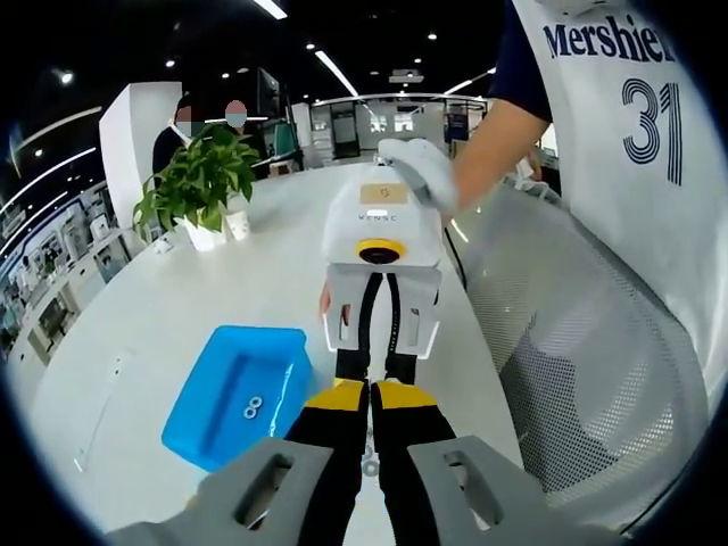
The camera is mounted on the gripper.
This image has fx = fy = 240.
[request] Please report the distance between the lens and the spot at (290, 390). Use millimeters. Return JSON.
[reply] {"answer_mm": 195}
[request] Tell me how far into the scene the spot at (418, 333) sits, measured from the camera. Use millimeters. Return JSON.
[reply] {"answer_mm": 162}
[request] Could you estimate how far the spot at (535, 181) is from the camera in millimeters? Return JSON.
[reply] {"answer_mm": 1811}
[request] What distance is the spot at (510, 270) from the camera at in millimeters? Return JSON.
[reply] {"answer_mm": 293}
